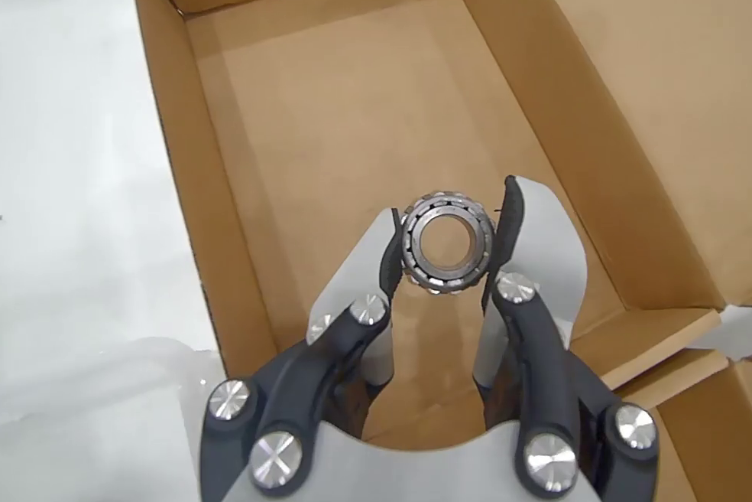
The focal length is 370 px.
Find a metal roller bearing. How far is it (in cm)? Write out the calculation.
Pixel: (470, 214)
Opposite edges: (446, 292), (449, 192)
Apparent span = √((449 − 446)² + (292 − 192)²) = 100 px
Actual span ≈ 3.4 cm
Distance = focal length × actual span / apparent span = 370 × 3.4 / 100 = 12.6 cm
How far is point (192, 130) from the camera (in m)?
0.199
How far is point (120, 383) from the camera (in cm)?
19.5
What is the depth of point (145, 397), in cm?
19.4
